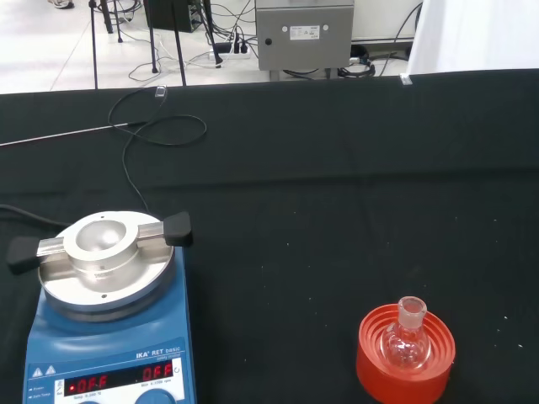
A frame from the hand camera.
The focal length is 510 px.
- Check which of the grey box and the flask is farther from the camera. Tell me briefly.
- Probably the grey box.
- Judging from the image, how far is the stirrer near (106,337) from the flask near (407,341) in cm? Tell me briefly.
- Roughly 29.7 cm in a straight line.
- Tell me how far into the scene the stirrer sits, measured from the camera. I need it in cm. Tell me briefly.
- Looks like 51.3 cm.
